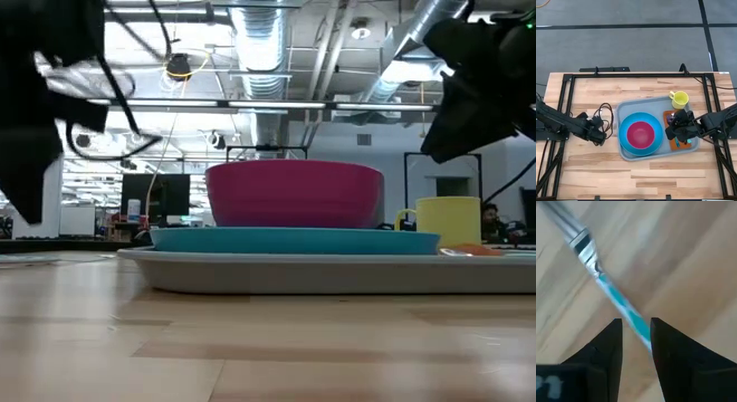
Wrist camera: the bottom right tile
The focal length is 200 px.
Distance and direction, both horizontal and vertical, from the gripper's aim to the knife seen at [590, 265]?
=> 35 millimeters left; 18 millimeters up
Looking down the gripper's axis, how far ahead of the tips is the knife seen at [590, 265]?
=> 73 millimeters
